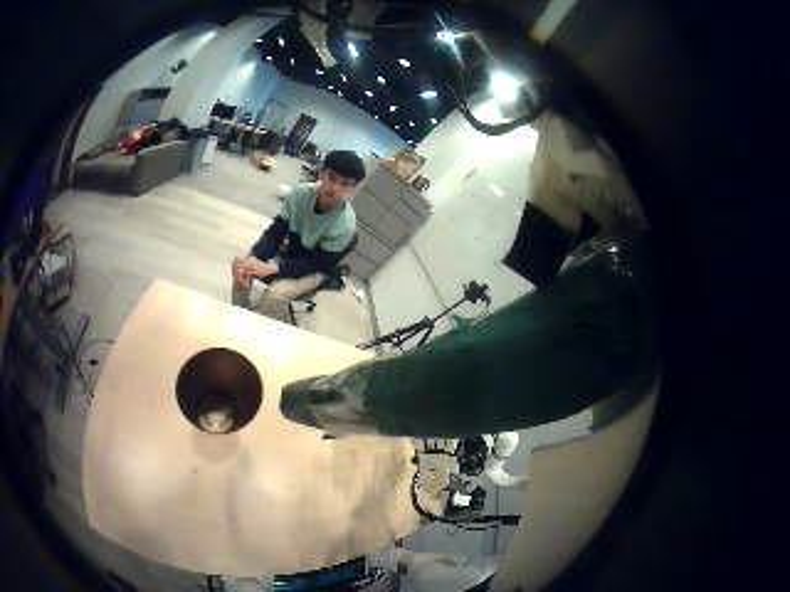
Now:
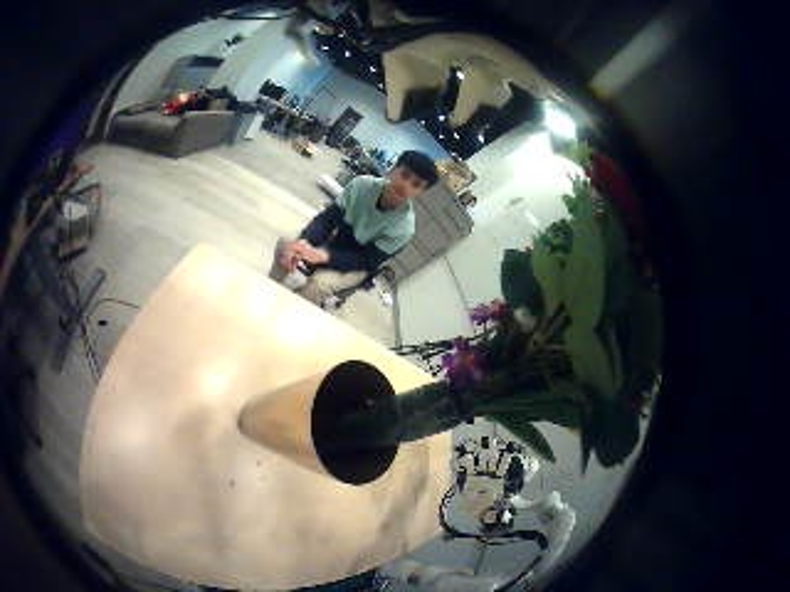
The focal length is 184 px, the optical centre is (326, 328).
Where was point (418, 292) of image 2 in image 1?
[388, 282]
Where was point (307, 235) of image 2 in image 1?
[257, 251]
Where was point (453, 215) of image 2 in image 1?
[408, 202]
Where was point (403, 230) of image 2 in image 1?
[339, 229]
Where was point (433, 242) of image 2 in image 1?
[394, 232]
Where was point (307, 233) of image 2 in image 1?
[257, 248]
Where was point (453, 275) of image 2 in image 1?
[418, 259]
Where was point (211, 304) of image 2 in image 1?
[166, 328]
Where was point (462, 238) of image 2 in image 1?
[423, 221]
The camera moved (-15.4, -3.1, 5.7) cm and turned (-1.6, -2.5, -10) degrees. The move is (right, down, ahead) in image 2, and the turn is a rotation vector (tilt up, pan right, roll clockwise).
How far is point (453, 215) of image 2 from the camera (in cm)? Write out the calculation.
Match in image 1: (408, 202)
Lens distortion: too large to triangulate
Estimated depth ≈ 153.9 cm
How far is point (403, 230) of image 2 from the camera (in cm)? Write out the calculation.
Match in image 1: (339, 229)
Lens distortion: too large to triangulate
Estimated depth ≈ 77.3 cm
